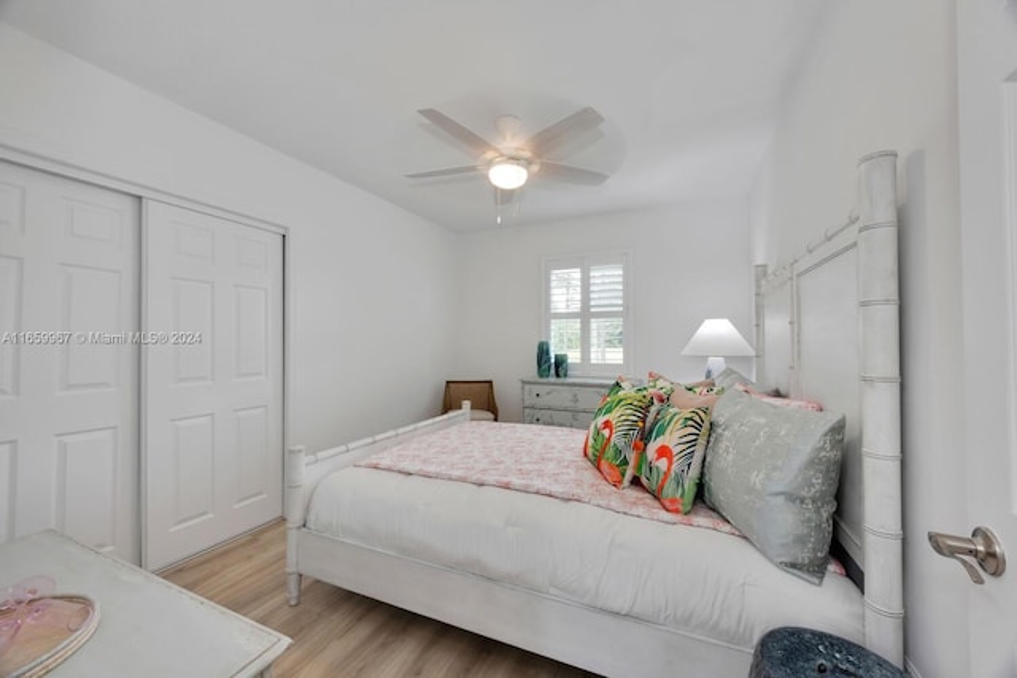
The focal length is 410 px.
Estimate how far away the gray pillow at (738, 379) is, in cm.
229.1
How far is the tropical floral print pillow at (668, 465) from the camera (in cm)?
152.5
